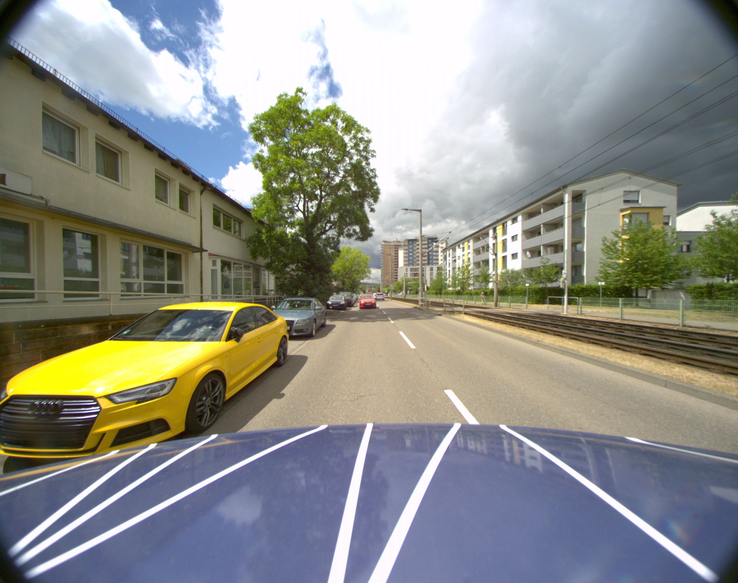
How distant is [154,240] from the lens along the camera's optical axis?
29.8ft

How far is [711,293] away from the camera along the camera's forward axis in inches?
675

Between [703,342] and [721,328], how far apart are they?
138 inches

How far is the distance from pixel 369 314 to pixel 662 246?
27288mm

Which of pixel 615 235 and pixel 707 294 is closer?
pixel 707 294

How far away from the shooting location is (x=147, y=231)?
956 centimetres

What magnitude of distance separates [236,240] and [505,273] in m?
32.5

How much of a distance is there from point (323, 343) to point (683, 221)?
49.9 metres

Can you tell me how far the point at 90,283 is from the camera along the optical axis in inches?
312

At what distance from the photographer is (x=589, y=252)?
28939 mm

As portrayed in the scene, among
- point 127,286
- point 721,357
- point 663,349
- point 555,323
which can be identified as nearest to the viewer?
point 721,357

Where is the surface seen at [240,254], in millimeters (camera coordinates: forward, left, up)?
(17054, 8528, 2586)

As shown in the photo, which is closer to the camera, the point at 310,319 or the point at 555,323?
the point at 310,319

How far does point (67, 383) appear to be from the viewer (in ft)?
8.26

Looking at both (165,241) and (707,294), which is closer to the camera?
(165,241)

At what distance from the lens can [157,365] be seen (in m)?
2.94

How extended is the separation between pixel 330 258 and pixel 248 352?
45.0 ft

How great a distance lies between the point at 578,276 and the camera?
2908 cm

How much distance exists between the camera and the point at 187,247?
1165 centimetres

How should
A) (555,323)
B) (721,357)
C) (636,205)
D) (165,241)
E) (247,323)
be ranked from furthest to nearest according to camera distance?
(636,205) > (555,323) > (165,241) > (721,357) > (247,323)

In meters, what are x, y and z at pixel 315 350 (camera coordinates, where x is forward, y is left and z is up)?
(7.69, 1.62, -1.67)

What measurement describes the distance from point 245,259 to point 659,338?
2074cm

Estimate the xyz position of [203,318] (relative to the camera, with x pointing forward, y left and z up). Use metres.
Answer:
(4.02, 2.60, -0.38)
